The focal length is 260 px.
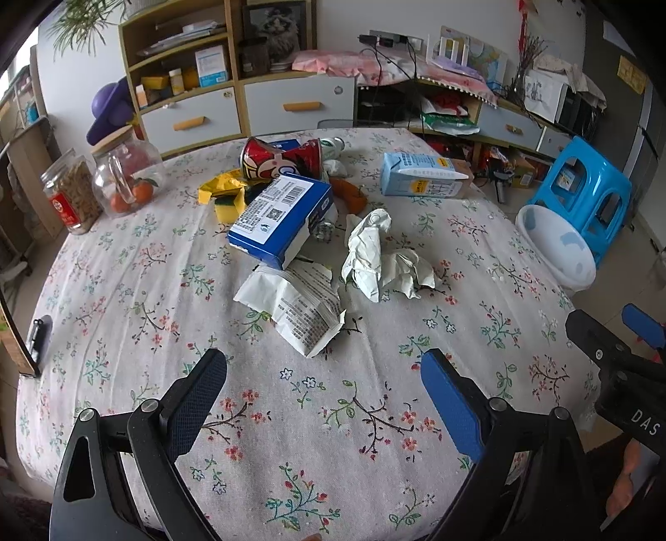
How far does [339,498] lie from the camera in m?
0.119

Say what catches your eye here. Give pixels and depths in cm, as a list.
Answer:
- desk (125, 266): 24.0 cm
- flat wrapper (302, 306): 19.6 cm

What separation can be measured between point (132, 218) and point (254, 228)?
0.852ft

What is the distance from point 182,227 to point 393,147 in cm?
37.5

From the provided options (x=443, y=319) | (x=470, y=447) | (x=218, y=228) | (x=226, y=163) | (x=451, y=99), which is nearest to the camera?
(x=470, y=447)

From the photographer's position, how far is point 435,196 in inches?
12.17

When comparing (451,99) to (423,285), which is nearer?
(423,285)

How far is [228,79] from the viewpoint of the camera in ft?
2.036

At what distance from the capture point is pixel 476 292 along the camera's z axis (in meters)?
0.216

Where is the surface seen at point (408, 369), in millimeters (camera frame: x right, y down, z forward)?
(62, 67, 175)

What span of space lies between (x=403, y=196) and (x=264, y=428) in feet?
0.989

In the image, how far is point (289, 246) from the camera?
0.198 m

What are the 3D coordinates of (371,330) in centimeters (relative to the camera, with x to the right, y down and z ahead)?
(3.6, 4.0, 19.7)

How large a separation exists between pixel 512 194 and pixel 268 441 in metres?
1.333

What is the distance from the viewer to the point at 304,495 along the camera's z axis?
0.120 metres

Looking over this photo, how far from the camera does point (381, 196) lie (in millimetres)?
311

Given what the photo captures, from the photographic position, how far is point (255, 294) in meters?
0.209
